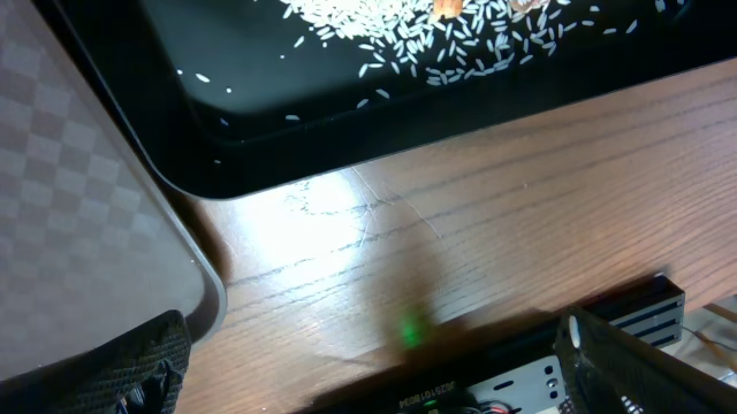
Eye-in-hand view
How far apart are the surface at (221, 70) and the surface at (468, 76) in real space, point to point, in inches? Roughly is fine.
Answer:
about 5 inches
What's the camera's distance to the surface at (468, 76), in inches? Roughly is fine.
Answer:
about 7 inches
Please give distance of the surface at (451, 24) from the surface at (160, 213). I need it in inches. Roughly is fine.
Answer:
about 7 inches
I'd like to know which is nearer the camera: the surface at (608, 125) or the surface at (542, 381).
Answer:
the surface at (608, 125)
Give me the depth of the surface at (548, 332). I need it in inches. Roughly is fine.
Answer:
about 11 inches
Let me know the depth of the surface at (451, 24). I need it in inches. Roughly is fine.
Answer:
about 7 inches
